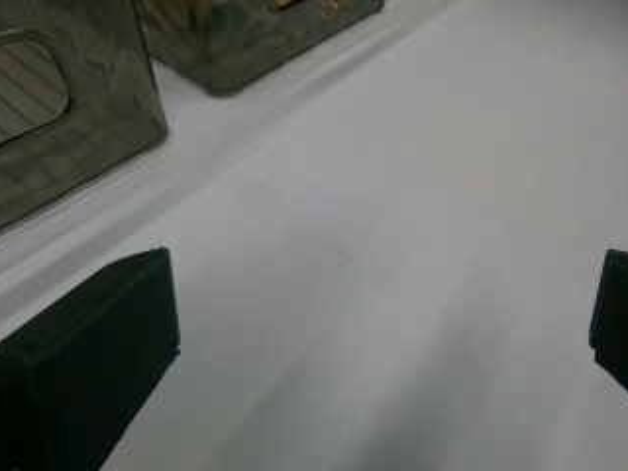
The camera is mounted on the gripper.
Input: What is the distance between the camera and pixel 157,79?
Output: 22.3 cm.
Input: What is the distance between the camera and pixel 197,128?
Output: 20.2 cm.
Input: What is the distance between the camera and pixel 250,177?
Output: 18.5 cm.
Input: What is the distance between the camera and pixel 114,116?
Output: 16.6 cm.
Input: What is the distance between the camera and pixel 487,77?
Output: 24.4 cm.
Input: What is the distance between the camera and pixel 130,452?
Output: 12.1 cm.
